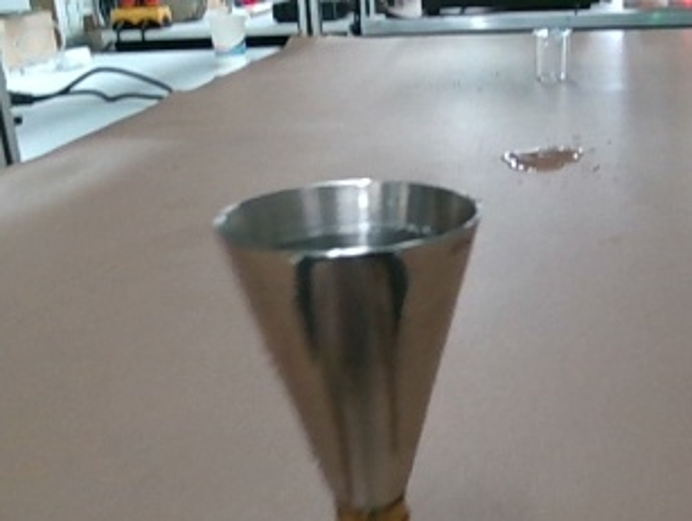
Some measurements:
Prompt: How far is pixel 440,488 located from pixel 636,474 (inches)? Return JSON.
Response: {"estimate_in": 2.5}

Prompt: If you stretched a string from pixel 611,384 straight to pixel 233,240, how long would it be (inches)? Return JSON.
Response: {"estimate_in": 9.0}

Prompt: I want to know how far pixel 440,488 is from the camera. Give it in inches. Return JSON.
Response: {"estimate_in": 11.0}

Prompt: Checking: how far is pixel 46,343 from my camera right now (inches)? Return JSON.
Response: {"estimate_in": 16.5}

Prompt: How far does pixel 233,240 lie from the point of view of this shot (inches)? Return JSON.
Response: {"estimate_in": 6.0}

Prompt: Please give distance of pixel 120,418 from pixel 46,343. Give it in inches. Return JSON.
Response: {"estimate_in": 3.6}

